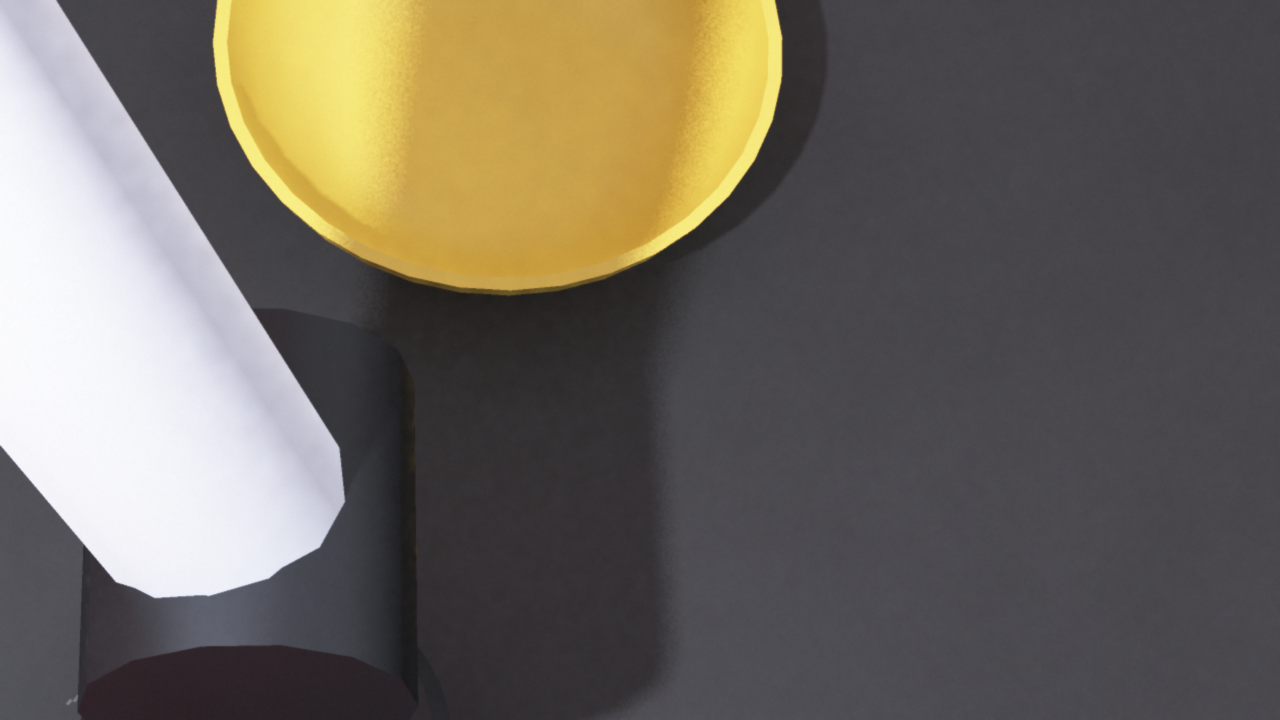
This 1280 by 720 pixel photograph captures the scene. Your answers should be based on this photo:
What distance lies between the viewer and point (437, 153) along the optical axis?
76.6cm

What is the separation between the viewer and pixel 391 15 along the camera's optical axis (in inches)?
30.78

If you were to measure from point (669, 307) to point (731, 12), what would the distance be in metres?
0.07

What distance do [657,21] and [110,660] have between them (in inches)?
11.01

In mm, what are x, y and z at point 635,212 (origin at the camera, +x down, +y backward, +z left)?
(-33, -756, 1)

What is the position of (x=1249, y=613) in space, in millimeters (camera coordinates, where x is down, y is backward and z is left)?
(55, -732, -133)

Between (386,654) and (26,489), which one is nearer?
(386,654)

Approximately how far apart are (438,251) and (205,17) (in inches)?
3.41

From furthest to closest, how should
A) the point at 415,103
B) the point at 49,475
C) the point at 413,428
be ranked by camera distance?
1. the point at 415,103
2. the point at 413,428
3. the point at 49,475

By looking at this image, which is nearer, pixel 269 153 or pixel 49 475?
pixel 49 475

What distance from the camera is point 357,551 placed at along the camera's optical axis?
1.827 feet

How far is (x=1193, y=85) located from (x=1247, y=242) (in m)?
0.04

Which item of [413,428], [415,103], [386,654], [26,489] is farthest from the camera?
[415,103]

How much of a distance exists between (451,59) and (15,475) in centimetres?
14.2

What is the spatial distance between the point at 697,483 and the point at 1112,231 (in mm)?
118

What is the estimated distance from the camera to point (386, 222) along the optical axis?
0.75 metres

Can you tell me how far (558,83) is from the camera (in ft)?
2.55

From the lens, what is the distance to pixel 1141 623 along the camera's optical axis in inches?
28.71

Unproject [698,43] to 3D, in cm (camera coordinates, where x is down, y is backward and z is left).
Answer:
(-7.3, -77.4, -1.4)

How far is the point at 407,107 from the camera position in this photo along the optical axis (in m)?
0.77

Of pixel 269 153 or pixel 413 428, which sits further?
pixel 269 153

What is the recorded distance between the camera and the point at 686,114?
76.9cm

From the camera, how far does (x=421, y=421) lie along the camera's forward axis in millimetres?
739
